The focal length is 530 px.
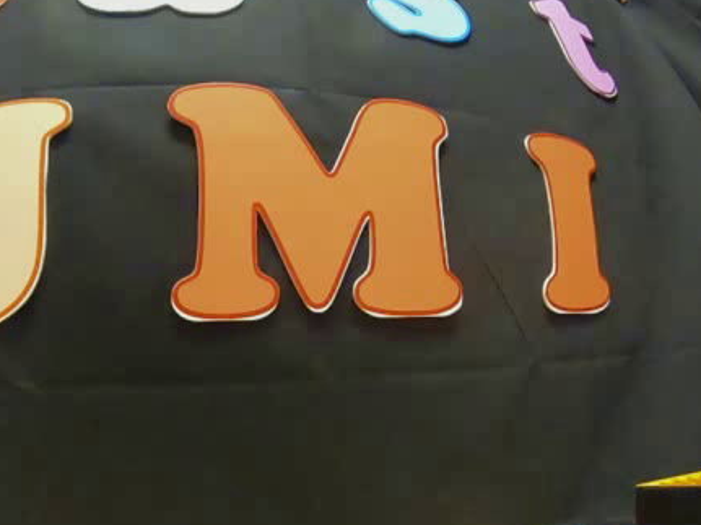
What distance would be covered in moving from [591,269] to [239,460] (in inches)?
25.16

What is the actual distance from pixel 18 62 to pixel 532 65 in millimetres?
835

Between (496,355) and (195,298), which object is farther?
(496,355)

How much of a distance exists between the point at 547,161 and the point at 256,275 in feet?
1.81

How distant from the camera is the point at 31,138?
481 millimetres

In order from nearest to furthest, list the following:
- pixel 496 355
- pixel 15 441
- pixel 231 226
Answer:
1. pixel 15 441
2. pixel 231 226
3. pixel 496 355

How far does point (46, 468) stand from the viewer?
0.41 metres

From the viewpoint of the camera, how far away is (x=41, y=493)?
0.41 m

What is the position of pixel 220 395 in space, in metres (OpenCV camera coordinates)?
(-0.131, 0.156, 0.509)

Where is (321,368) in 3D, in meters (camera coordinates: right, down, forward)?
(-0.030, 0.131, 0.565)

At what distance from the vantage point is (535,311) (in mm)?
749

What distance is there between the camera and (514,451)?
2.238 feet

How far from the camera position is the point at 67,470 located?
42.3cm

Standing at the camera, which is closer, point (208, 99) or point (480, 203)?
point (208, 99)

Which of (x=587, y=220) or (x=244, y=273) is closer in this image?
(x=244, y=273)

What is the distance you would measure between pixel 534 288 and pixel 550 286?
3.5cm

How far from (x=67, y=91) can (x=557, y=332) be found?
0.76m

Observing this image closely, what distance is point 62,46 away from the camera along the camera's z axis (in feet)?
1.77

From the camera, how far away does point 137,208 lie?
20.22 inches

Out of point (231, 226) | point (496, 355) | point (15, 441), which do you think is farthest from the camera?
point (496, 355)

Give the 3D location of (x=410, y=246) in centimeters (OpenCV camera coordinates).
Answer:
(7.7, -2.4, 65.5)

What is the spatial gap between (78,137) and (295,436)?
1.468 ft

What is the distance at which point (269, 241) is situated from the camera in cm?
57.0
